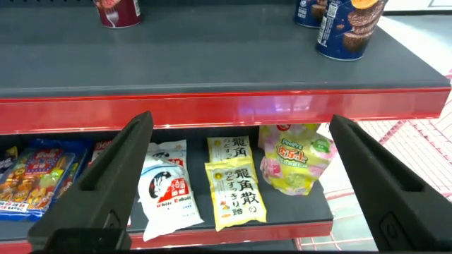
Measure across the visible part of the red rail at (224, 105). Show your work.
Real size ≈ 3.6 cm
Edges: (224, 93), (225, 125)
Size in pixels = √((225 − 224)² + (125 − 93)²) = 32 px
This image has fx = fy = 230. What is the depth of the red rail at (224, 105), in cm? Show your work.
Distance = focal length × real size / size in pixels = 230 × 3.6 / 32 = 25.9 cm
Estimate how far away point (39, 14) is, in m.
0.419
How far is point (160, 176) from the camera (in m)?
0.550
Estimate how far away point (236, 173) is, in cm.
60.9
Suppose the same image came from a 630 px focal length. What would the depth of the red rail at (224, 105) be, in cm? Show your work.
Distance = focal length × real size / size in pixels = 630 × 3.6 / 32 = 70.9 cm
